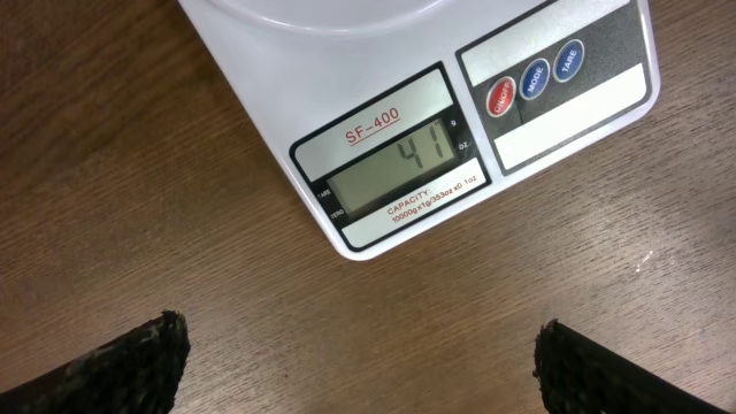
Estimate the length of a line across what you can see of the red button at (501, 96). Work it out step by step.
True size ≈ 1.4 cm
Endpoints: (501, 78), (501, 115)
Size in the image = 115 - 78 = 37 px
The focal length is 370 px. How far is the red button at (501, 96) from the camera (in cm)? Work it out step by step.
Depth = focal length * true size / size in the image = 370 * 1.4 / 37 = 14.0 cm
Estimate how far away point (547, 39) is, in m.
0.14
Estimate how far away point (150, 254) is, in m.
0.18
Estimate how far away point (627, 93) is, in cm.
15.1
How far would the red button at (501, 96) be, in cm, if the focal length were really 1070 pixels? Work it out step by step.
Depth = focal length * true size / size in the image = 1070 * 1.4 / 37 = 40.5 cm
